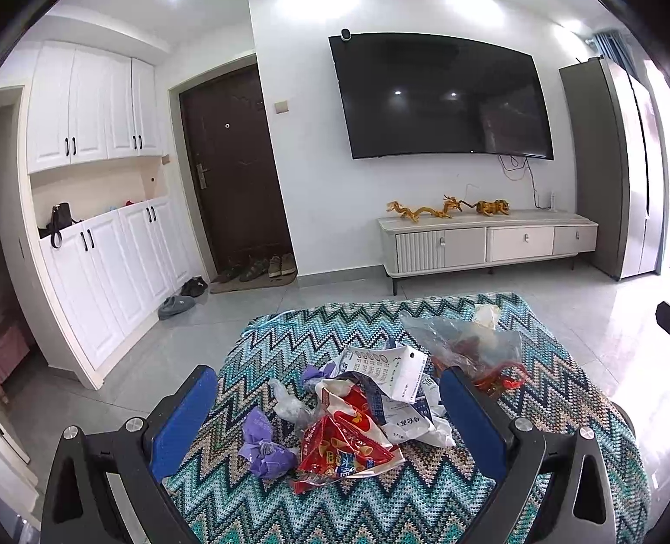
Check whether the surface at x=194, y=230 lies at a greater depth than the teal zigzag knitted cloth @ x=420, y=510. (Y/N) Y
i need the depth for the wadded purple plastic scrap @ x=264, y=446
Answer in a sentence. The scene depth at the wadded purple plastic scrap @ x=264, y=446 is 0.8 ft.
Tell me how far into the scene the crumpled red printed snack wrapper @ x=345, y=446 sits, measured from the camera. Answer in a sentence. As far as I can tell, the crumpled red printed snack wrapper @ x=345, y=446 is 0.7 ft from the camera.
